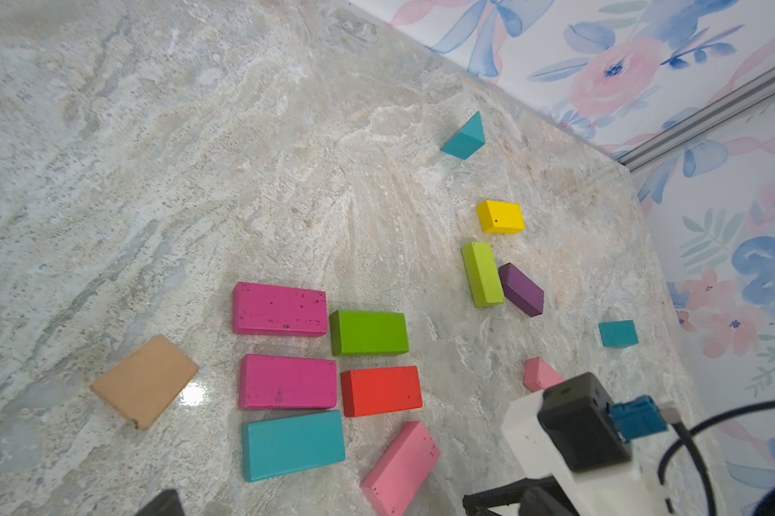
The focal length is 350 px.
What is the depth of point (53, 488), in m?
0.16
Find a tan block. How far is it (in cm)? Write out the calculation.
Pixel: (146, 380)
Edge pixels: (123, 359), (172, 402)
Apparent size = sqrt((172 - 123)^2 + (402 - 359)^2) = 65 px
Actual size: about 3.0 cm
Depth = focal length * actual size / apparent size = 350 * 3.0 / 65 = 16.2 cm
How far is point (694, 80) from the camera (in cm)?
56.7
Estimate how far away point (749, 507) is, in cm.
56.6
